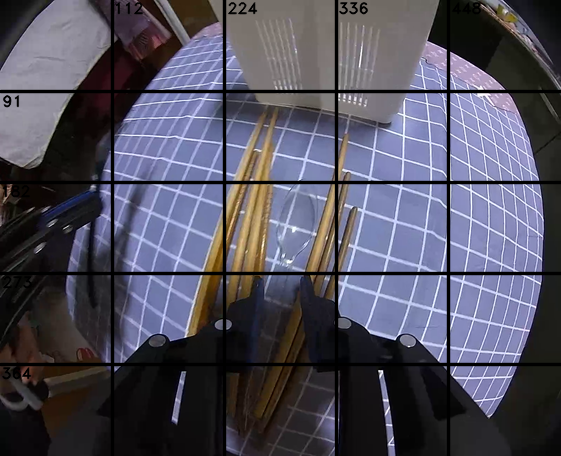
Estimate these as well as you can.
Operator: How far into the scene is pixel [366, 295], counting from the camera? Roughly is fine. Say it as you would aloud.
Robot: fourteen centimetres
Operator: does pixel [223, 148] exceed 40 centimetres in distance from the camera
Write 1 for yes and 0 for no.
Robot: 0
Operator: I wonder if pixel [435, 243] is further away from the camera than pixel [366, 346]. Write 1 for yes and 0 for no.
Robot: 1
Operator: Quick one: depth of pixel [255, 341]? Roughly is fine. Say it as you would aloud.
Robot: eight centimetres
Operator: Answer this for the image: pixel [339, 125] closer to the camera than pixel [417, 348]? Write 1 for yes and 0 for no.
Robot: 0
